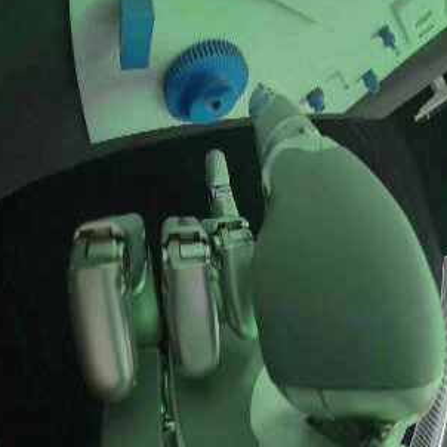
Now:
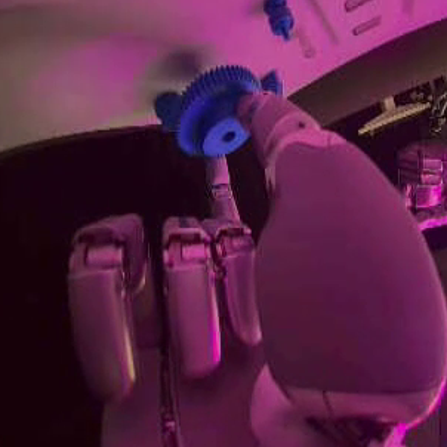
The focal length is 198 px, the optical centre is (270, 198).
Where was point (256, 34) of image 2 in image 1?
[370, 47]
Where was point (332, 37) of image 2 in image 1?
[405, 41]
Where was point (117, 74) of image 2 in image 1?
[304, 71]
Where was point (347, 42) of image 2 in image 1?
[414, 42]
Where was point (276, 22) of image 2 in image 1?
[387, 41]
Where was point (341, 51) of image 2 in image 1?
[409, 48]
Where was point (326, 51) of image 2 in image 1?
[401, 50]
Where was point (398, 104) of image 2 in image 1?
out of view
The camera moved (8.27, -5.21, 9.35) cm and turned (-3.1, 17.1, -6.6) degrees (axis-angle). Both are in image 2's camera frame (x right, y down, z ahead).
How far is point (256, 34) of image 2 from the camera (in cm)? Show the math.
In image 1: (370, 47)
Lens distortion: too large to triangulate
Depth ≈ 11.7 cm
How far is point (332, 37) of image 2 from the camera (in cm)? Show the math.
In image 1: (405, 41)
Lens distortion: too large to triangulate
Depth ≈ 14.7 cm
